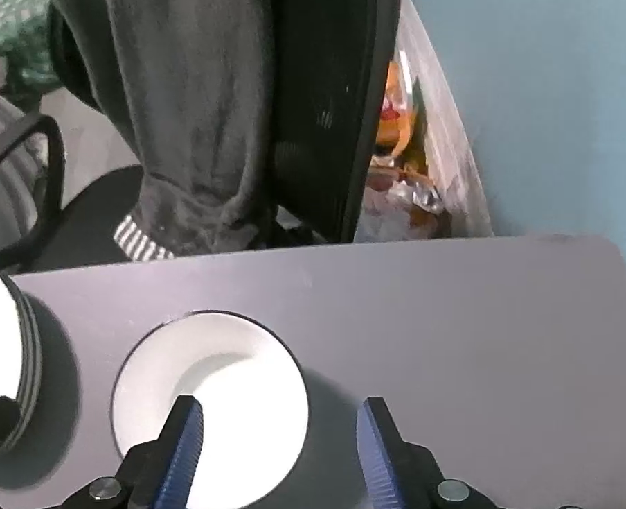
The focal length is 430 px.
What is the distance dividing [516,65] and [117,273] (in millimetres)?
478

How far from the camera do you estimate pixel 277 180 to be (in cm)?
48.2

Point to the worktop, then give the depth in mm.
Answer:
[471, 326], 296 mm

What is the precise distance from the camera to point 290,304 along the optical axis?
305 mm

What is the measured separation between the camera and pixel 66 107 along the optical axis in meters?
1.260

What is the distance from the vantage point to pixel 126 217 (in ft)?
1.857

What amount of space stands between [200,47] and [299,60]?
3.74 inches

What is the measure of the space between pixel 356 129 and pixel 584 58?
0.742ft

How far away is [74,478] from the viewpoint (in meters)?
0.258

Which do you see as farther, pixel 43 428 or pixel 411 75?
pixel 411 75

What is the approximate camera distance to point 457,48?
0.587m

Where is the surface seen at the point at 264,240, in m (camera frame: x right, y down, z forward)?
(-0.062, -0.018, 0.540)

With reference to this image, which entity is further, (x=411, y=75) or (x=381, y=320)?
(x=411, y=75)

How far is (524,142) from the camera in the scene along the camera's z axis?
449mm

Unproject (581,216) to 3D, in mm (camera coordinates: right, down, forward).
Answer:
(258, -44, 352)

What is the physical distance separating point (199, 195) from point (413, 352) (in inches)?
13.90

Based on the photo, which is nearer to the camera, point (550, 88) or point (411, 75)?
point (550, 88)

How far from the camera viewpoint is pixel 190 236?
0.539 metres
